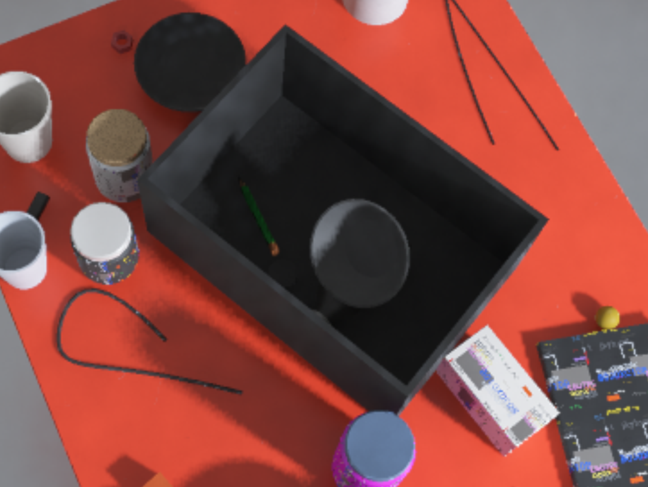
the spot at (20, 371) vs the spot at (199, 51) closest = the spot at (199, 51)
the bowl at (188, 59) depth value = 161 centimeters
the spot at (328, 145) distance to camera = 158 centimeters
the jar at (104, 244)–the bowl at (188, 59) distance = 32 centimeters
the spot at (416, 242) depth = 155 centimeters
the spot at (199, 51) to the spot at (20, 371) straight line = 100 centimeters
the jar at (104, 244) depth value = 142 centimeters
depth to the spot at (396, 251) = 143 centimeters
